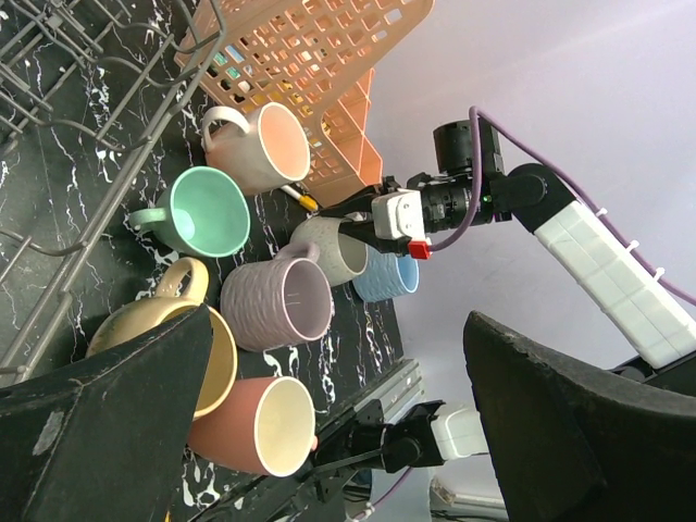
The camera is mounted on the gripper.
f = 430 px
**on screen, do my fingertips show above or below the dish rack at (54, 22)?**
Below.

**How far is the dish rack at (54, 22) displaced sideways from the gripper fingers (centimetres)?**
23.8cm to the left.

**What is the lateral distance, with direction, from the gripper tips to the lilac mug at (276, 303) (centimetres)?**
6.2cm to the left.

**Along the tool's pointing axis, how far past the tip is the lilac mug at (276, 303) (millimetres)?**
Around 159mm.

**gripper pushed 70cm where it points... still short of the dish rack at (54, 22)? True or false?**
False.

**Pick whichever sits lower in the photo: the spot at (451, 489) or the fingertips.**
The spot at (451, 489).

